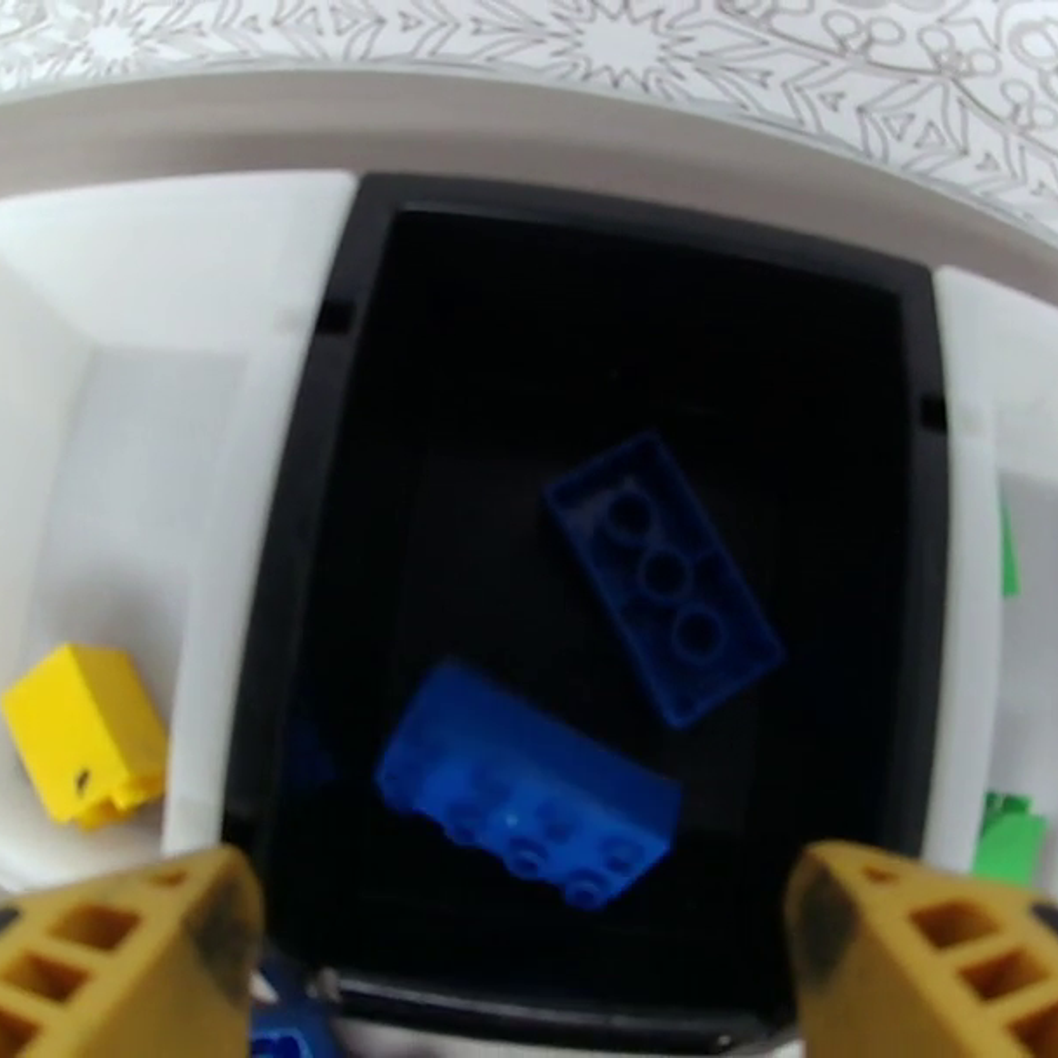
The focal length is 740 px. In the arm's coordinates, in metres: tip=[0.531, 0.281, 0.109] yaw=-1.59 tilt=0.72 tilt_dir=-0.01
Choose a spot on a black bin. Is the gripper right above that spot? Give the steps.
Black bin: pixel (625, 216)
Going straight down, the gripper lands at: (549, 830)
Error right in the picture ≈ 0.016 m
Error up in the picture ≈ 0.113 m
Picture right, in the arm's axes = (cos(yaw), sin(yaw)) = (cos(-1.59), sin(-1.59)) = (-0.019, -1.000)
Picture up, in the arm's axes = (-sin(yaw), cos(yaw)) = (1.000, -0.019)
Move = error right × picture right + error up × picture up = 0.016 × (-0.019, -1.000) + 0.113 × (1.000, -0.019) = (0.113, -0.018) m
Target = tip + move = (0.531, 0.281) + (0.113, -0.018) = (0.644, 0.263) m
Length of the move = √(0.113² + (-0.018)²) = 0.114 m
Lined up (within 0.02 m)? 0.114 ≥ 0.02, so no
